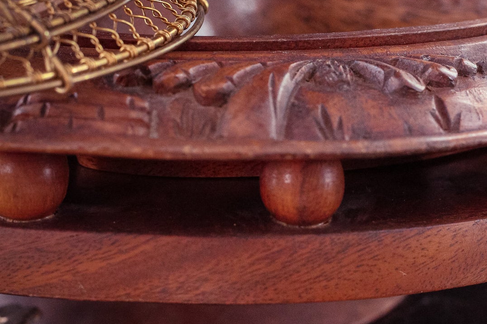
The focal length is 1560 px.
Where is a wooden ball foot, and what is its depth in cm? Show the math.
Location: (302, 190)
Endpoints: (261, 191), (344, 188)
Apparent size = sqrt((344 - 261)^2 + (191 - 188)^2) = 83 px
Real size ≈ 2.7 cm
Depth = focal length * real size / apparent size = 1560 * 2.7 / 83 = 50.7 cm
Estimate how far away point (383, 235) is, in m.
0.515
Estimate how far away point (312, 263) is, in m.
0.512
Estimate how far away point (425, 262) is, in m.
0.521
